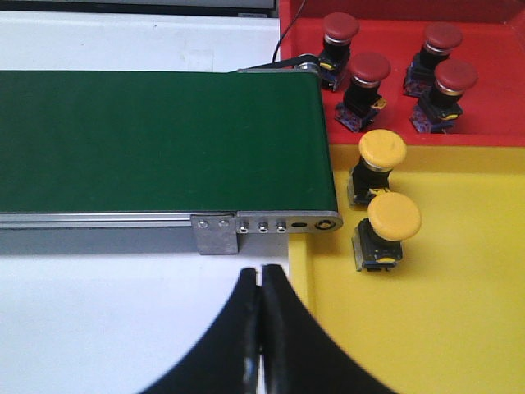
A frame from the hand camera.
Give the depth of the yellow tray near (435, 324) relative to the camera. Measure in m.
0.323 metres
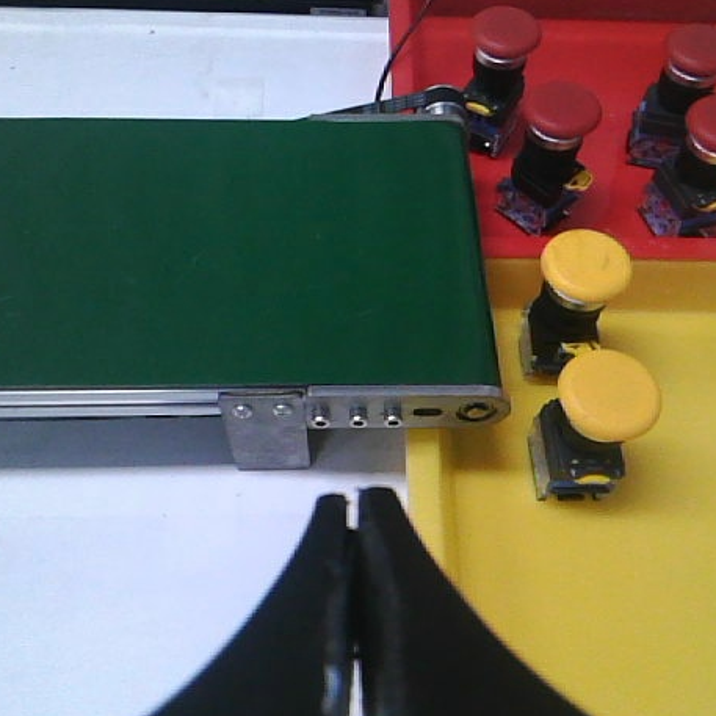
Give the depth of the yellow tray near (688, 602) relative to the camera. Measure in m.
0.323 metres
